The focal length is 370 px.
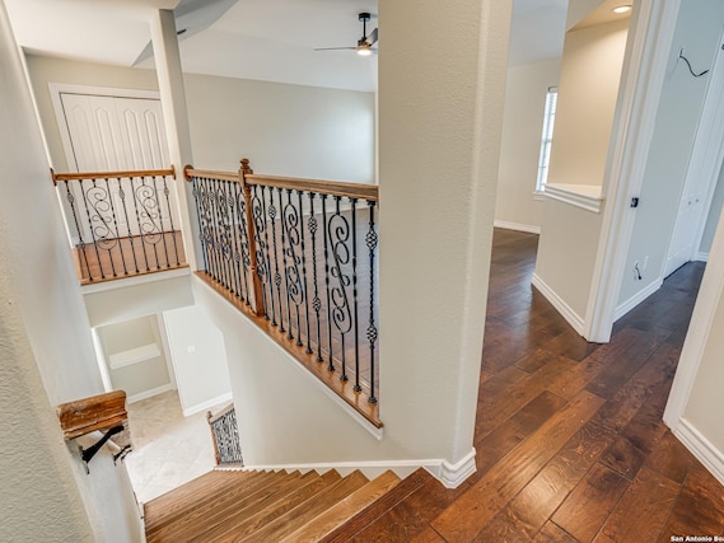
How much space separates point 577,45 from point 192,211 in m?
3.57

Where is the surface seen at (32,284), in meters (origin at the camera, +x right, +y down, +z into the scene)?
(-0.80, 0.03, 0.93)

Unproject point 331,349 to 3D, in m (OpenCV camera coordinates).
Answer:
(-0.17, 0.43, 2.10)

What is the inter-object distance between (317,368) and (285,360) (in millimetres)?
424

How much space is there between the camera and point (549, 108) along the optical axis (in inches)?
205

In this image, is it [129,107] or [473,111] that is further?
[129,107]

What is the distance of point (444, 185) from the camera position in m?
1.14

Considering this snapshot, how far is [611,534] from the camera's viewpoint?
46.7 inches

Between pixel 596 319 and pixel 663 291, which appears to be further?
pixel 663 291

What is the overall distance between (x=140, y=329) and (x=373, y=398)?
238 inches

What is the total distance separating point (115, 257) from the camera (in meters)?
4.34

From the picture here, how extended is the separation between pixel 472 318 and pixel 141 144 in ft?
17.4

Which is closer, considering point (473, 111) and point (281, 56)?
point (473, 111)

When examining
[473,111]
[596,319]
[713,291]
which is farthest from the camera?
[596,319]

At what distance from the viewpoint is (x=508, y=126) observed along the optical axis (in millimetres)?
5689

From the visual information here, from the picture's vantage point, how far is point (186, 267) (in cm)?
401

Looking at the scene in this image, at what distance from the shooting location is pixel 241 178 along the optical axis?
2.53 metres

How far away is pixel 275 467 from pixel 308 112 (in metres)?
5.22

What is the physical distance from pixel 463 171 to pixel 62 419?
109 cm

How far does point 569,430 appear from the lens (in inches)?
64.9

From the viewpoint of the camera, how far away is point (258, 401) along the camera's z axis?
10.4 feet

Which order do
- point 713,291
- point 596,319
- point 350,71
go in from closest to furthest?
point 713,291
point 596,319
point 350,71

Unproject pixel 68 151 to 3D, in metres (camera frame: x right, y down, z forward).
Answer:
(-3.48, -1.42, 4.55)
